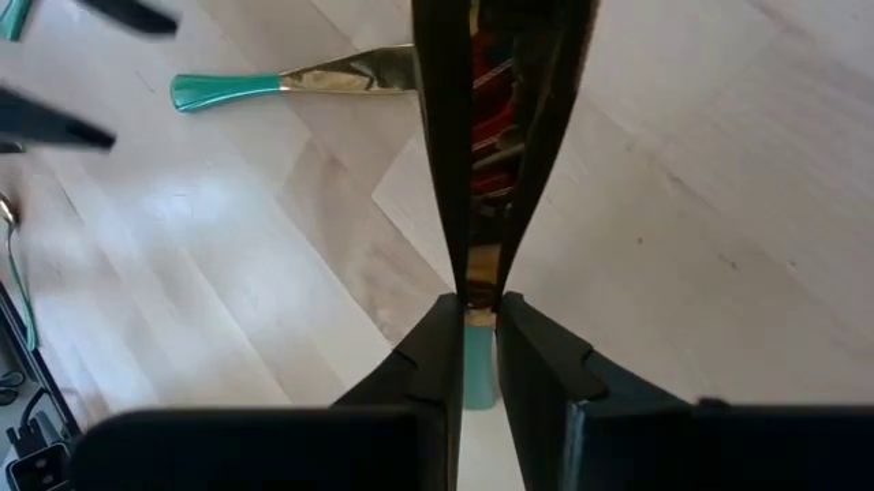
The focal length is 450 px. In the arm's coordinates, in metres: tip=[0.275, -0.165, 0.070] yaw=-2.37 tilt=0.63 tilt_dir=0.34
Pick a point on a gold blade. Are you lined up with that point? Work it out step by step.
Gold blade: pixel (374, 72)
Going straight down, the gripper lands at: (566, 279)
Gap right in the picture ~ -0.085 m
Gap up in the picture ~ 0.085 m
Picture right, in the arm's axes = (cos(yaw), sin(yaw)) = (cos(-2.37), sin(-2.37)) = (-0.717, -0.697)
Picture up, in the arm's axes = (-sin(yaw), cos(yaw)) = (0.697, -0.717)
Move = gap right * picture right + gap up * picture up = -0.085 * (-0.717, -0.697) + 0.085 * (0.697, -0.717) = (0.120, -0.002) m
Goal = tip + move = (0.275, -0.165) + (0.120, -0.002) = (0.395, -0.167) m
Length of the move = sqrt(0.120**2 + (-0.002)**2) = 0.120 m
Lined up (within 0.02 m)? 0.120 >= 0.02, so no
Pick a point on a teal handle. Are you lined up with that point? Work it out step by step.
Teal handle: pixel (198, 90)
Going straight down, the gripper lands at: (566, 279)
Gap right in the picture ~ -0.214 m
Gap up in the picture ~ 0.093 m
Picture right, in the arm's axes = (cos(yaw), sin(yaw)) = (cos(-2.37), sin(-2.37)) = (-0.717, -0.697)
Picture up, in the arm's axes = (-sin(yaw), cos(yaw)) = (0.697, -0.717)
Move = gap right * picture right + gap up * picture up = -0.214 * (-0.717, -0.697) + 0.093 * (0.697, -0.717) = (0.218, 0.082) m
Goal = tip + move = (0.275, -0.165) + (0.218, 0.082) = (0.493, -0.083) m
Length of the move = sqrt(0.218**2 + 0.082**2) = 0.233 m
Lined up (within 0.02 m)? 0.233 >= 0.02, so no
